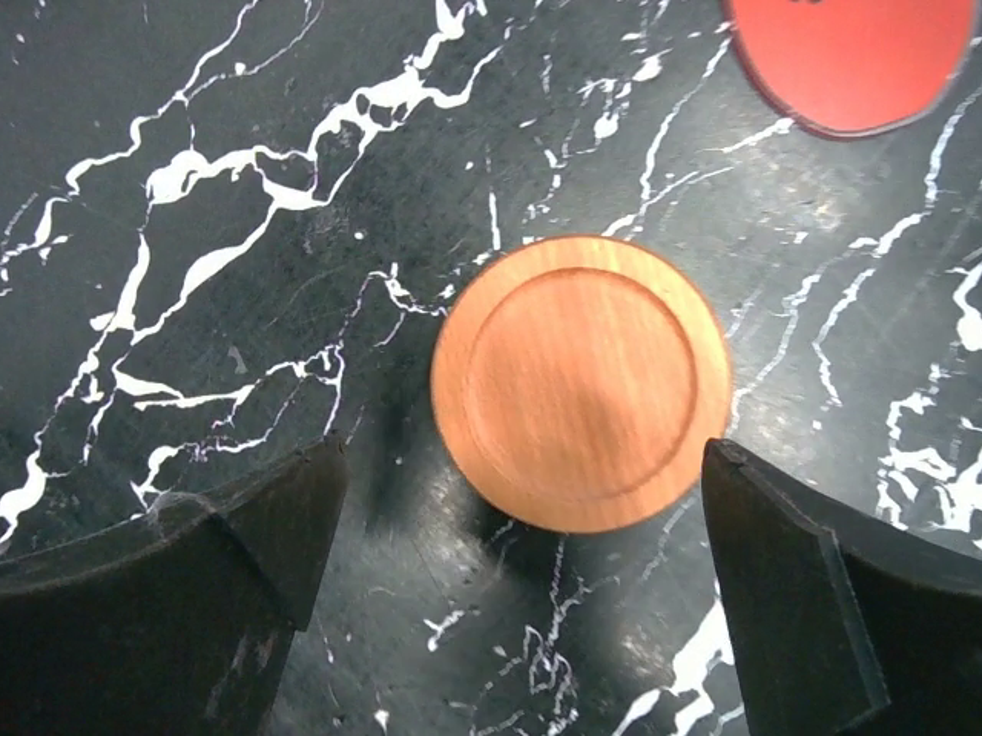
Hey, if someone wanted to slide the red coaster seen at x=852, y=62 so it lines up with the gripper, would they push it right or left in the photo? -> left
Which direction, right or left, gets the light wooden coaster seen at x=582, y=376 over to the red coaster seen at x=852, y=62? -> right
